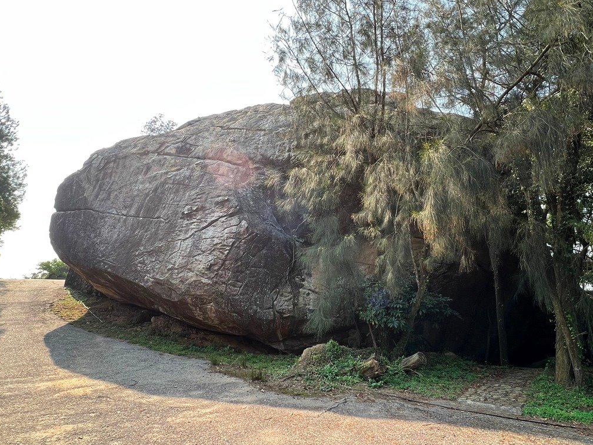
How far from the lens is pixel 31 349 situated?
823 cm

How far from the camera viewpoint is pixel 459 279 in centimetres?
973

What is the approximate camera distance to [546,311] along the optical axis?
29.9 feet

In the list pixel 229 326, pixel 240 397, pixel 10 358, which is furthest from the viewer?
pixel 229 326

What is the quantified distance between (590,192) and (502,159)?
2155mm

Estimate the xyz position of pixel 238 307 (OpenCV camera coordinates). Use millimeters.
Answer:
(-1170, 1714, 8802)

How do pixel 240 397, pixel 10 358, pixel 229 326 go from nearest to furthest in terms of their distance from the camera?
1. pixel 240 397
2. pixel 10 358
3. pixel 229 326

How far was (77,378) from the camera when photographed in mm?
6596

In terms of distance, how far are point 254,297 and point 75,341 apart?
3.78m

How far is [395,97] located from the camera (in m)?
7.72

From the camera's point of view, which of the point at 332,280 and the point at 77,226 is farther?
the point at 77,226

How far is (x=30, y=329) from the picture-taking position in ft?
31.4

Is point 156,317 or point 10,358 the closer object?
point 10,358

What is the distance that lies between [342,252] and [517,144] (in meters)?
3.33

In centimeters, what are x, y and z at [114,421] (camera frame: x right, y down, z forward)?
(-204, 222, 489)

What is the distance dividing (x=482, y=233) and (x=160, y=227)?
6598 millimetres

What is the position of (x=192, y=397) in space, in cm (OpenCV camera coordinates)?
(-140, 236, 588)

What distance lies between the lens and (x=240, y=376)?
23.5 ft

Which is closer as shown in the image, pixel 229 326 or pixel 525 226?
pixel 525 226

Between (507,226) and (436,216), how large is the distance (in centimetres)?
180

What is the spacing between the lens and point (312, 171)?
8364 mm

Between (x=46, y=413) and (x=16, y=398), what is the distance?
899 millimetres

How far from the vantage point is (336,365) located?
286 inches
